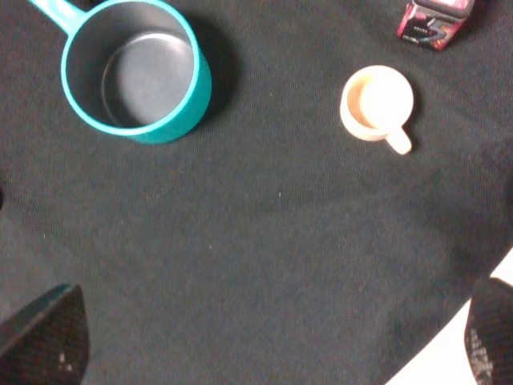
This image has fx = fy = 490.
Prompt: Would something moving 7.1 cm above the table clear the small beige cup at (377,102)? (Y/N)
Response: Y

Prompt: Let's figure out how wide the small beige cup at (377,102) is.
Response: 5.7 cm

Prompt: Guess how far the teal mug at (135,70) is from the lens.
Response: 44.3 cm

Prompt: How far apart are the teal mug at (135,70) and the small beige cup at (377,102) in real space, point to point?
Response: 21.7 cm

